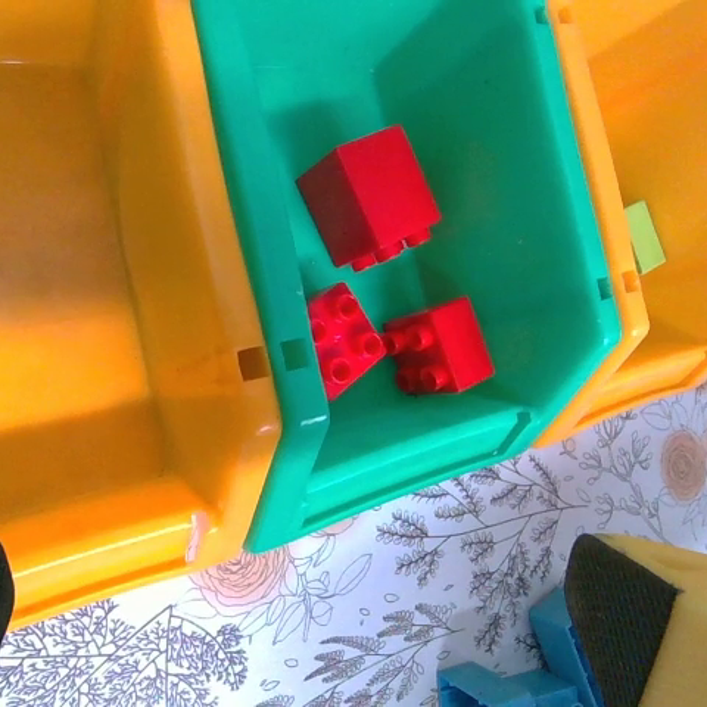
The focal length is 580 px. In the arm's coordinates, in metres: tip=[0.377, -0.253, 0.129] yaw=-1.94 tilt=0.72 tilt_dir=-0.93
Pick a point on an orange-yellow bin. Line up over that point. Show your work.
Orange-yellow bin: at (33, 368)
Going straight down, the gripper lands at: (178, 515)
Error right in the picture ≈ -0.037 m
Error up in the picture ≈ 0.043 m
Picture right, in the arm's axes = (cos(yaw), sin(yaw)) = (cos(-1.94), sin(-1.94)) = (-0.361, -0.933)
Picture up, in the arm's axes = (-sin(yaw), cos(yaw)) = (0.933, -0.361)
Move = error right × picture right + error up × picture up = -0.037 × (-0.361, -0.933) + 0.043 × (0.933, -0.361) = (0.053, 0.019) m
Goal = tip + move = (0.377, -0.253) + (0.053, 0.019) = (0.430, -0.234) m
Length of the move = √(0.053² + 0.019²) = 0.056 m
Already lined up (within 0.02 m)? 0.056 ≥ 0.02, so no
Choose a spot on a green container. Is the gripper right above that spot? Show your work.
Green container: at (308, 77)
Going straight down, the gripper lands at: (178, 515)
Error right in the picture ≈ 0.060 m
Error up in the picture ≈ 0.164 m
Picture right, in the arm's axes = (cos(yaw), sin(yaw)) = (cos(-1.94), sin(-1.94)) = (-0.361, -0.933)
Picture up, in the arm's axes = (-sin(yaw), cos(yaw)) = (0.933, -0.361)
Move = error right × picture right + error up × picture up = 0.060 × (-0.361, -0.933) + 0.164 × (0.933, -0.361) = (0.131, -0.115) m
Goal = tip + move = (0.377, -0.253) + (0.131, -0.115) = (0.508, -0.368) m
Length of the move = √(0.131² + (-0.115)²) = 0.174 m
Lined up (within 0.02 m)? 0.174 ≥ 0.02, so no
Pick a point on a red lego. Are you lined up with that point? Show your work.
Red lego: at (367, 195)
Going straight down, the gripper lands at: (178, 515)
Error right in the picture ≈ 0.067 m
Error up in the picture ≈ 0.103 m
Picture right, in the arm's axes = (cos(yaw), sin(yaw)) = (cos(-1.94), sin(-1.94)) = (-0.361, -0.933)
Picture up, in the arm's axes = (-sin(yaw), cos(yaw)) = (0.933, -0.361)
Move = error right × picture right + error up × picture up = 0.067 × (-0.361, -0.933) + 0.103 × (0.933, -0.361) = (0.072, -0.100) m
Goal = tip + move = (0.377, -0.253) + (0.072, -0.100) = (0.449, -0.353) m
Length of the move = √(0.072² + (-0.100)²) = 0.123 m
Lined up (within 0.02 m)? 0.123 ≥ 0.02, so no
